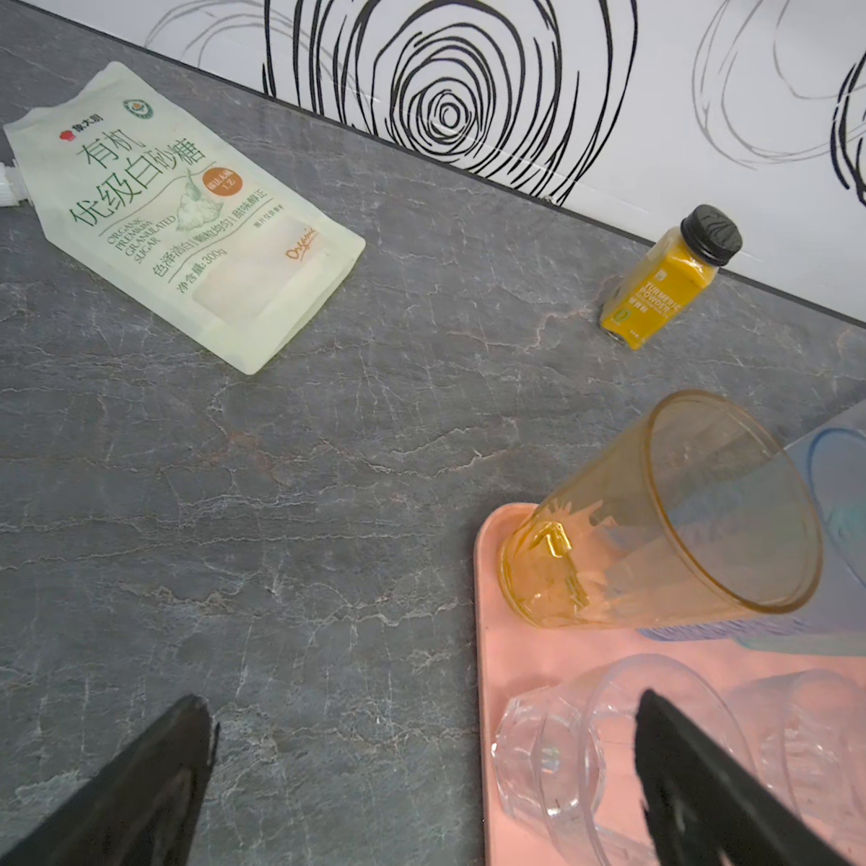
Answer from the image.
Question: Does the yellow bottle located at (696, 247) sit sideways between the pale pouch and the image's right edge? Answer in JSON.
Answer: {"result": "yes"}

Question: Should the robot plan a narrower path for the yellow bottle located at (696, 247) than for the pale pouch? Answer in JSON.
Answer: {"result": "yes"}

Question: When grasped by the same hand, would the yellow bottle located at (696, 247) stick out further from the fingers than the pale pouch? Answer in JSON.
Answer: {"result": "no"}

Question: Counting items across the picture from one side, which side, left or right, should you count from for the yellow bottle located at (696, 247) to be counted after the pale pouch? Answer in JSON.
Answer: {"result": "left"}

